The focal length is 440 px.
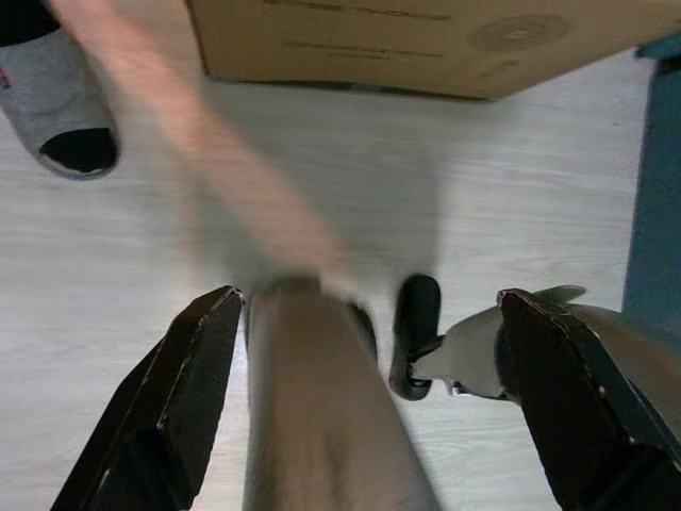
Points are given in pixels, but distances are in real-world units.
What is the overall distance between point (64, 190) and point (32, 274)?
0.378 ft

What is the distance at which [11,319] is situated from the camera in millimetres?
548

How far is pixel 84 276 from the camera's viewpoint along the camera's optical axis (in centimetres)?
55.5

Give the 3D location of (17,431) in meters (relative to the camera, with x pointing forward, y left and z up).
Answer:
(0.552, 0.419, -0.227)

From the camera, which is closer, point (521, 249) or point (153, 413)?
point (153, 413)

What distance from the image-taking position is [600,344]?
0.082 meters

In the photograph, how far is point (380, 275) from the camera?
613mm

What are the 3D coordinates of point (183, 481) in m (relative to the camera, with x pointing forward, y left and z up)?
(0.074, 0.028, -0.039)

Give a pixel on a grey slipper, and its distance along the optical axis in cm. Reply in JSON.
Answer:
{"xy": [57, 102], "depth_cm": 46.5}

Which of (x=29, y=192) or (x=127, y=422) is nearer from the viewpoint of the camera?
(x=127, y=422)

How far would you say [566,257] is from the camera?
635mm

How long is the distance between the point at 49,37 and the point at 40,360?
386 millimetres

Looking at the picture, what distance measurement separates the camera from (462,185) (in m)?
0.617

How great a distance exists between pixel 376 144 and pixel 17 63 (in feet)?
1.360

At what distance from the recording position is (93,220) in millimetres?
554

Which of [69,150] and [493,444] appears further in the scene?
[493,444]

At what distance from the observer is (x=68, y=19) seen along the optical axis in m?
0.522

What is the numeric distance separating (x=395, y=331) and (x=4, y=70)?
54.4 centimetres
